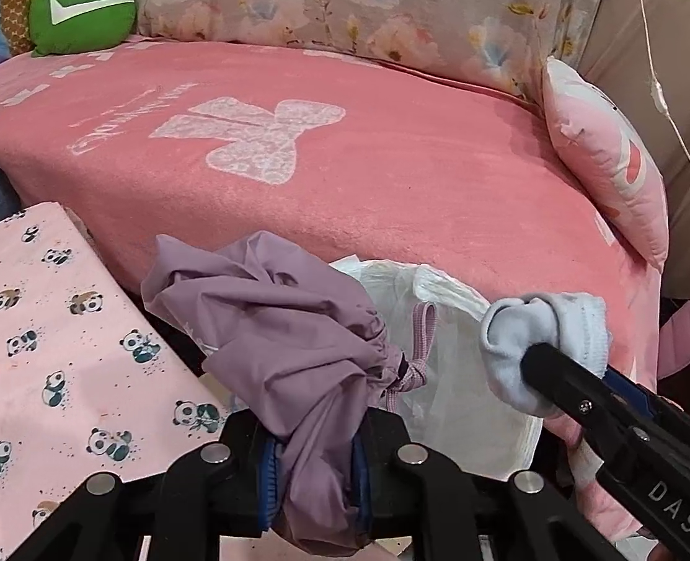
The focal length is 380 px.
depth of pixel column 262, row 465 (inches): 3
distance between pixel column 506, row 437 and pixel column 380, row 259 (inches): 8
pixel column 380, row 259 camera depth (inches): 15
